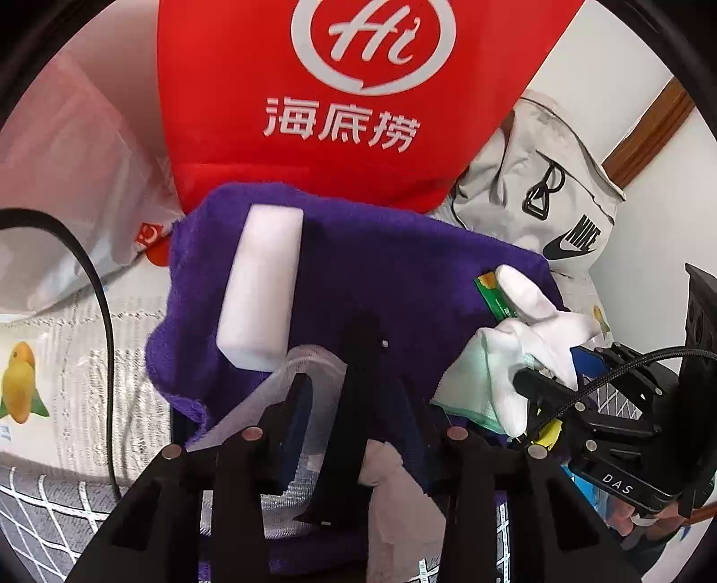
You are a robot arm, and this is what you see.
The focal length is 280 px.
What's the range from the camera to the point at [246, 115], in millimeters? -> 120 millimeters
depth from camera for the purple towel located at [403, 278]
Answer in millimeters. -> 214 millimeters
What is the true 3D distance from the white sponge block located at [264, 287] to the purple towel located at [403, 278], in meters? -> 0.13 meters
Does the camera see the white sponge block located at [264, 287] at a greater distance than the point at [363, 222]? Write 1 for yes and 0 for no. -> 0
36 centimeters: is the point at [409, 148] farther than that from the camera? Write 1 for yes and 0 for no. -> 0
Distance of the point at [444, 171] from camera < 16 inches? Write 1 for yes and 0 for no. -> 1
